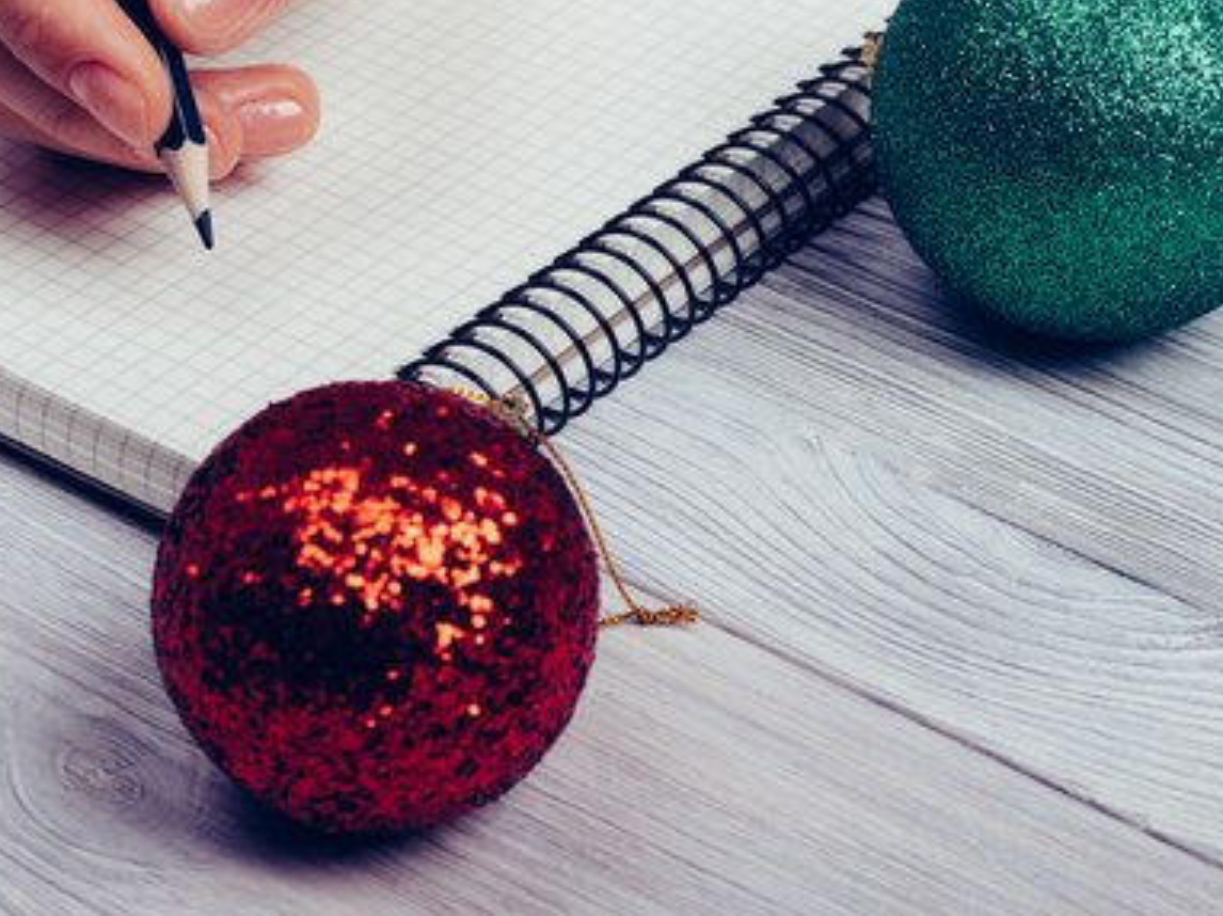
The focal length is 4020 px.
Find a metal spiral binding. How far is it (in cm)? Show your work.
Position in the image: (670, 254)
Edges: (443, 385), (869, 110)
Size in the image = sqrt((869 - 443)^2 + (385 - 110)^2) = 507 px
Real size: about 7.2 cm
Distance from the camera = focal length * real size / size in the image = 4020 * 7.2 / 507 = 57.1 cm
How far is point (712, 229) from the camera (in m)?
0.572
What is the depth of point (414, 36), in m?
0.617
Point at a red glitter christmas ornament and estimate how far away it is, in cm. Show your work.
Position in the image: (376, 606)
Edges: (337, 831), (414, 385)
Size in the image = sqrt((414 - 337)^2 + (831 - 385)^2) = 453 px
Real size: about 5.3 cm
Distance from the camera = focal length * real size / size in the image = 4020 * 5.3 / 453 = 47.0 cm
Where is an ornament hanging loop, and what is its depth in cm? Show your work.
Position in the image: (587, 517)
Edges: (472, 389), (664, 626)
Size in the image = sqrt((664 - 472)^2 + (626 - 389)^2) = 305 px
Real size: about 4.0 cm
Distance from the camera = focal length * real size / size in the image = 4020 * 4.0 / 305 = 52.7 cm
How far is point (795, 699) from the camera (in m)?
0.515
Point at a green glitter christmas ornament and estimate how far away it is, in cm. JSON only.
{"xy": [1099, 113], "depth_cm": 53.0}
